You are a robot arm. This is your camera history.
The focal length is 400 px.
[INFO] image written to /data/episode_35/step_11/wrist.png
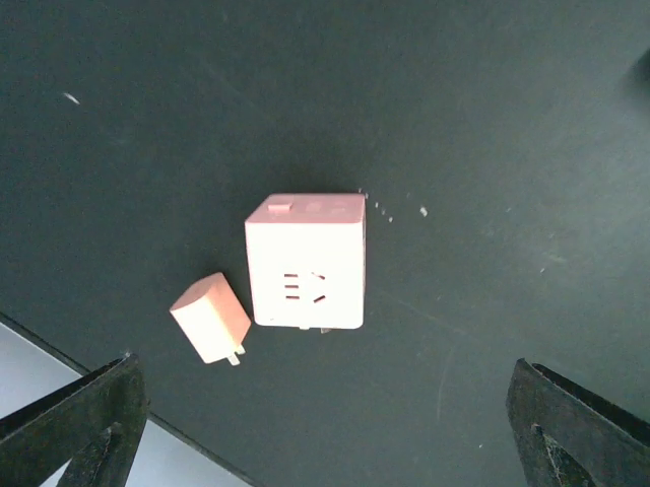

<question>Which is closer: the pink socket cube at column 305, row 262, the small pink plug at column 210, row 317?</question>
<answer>the pink socket cube</answer>
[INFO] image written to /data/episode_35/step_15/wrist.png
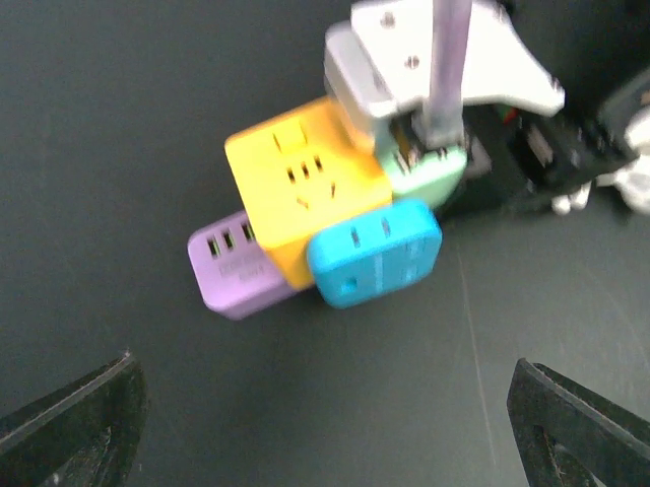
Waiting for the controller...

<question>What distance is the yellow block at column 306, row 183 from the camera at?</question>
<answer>16.5 centimetres</answer>
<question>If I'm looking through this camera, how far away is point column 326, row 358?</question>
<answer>23.1 centimetres</answer>
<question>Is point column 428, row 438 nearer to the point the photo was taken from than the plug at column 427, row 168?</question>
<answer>no</answer>
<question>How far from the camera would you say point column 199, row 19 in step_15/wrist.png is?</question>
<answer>32.7 centimetres</answer>
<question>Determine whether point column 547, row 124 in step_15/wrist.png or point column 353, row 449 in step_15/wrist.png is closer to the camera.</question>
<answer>point column 547, row 124 in step_15/wrist.png</answer>
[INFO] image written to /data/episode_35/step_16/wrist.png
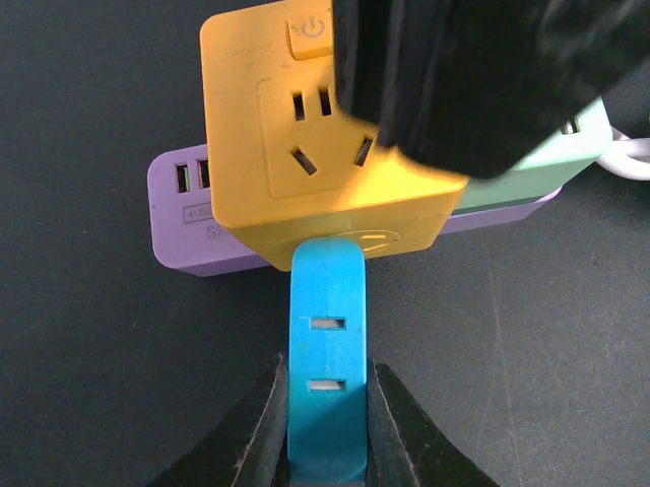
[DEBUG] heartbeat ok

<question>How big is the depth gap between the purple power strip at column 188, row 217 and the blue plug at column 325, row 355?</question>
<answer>7.3 centimetres</answer>
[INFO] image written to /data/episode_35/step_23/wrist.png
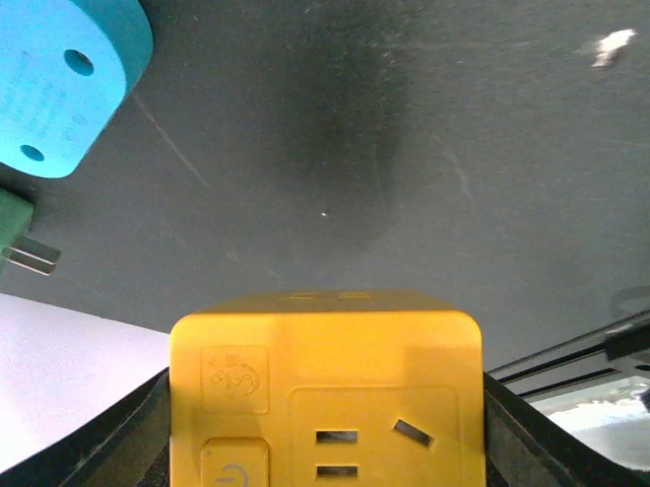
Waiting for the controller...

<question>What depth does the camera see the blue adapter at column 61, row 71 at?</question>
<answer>8.6 centimetres</answer>
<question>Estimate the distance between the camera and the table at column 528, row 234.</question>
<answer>14.0 centimetres</answer>
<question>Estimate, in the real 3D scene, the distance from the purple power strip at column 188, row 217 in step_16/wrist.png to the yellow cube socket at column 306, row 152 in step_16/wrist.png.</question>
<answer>8.2 centimetres</answer>
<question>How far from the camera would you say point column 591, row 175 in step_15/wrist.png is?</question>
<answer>16.3 centimetres</answer>
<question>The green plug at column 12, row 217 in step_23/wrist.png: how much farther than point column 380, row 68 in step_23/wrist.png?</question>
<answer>5.3 centimetres</answer>
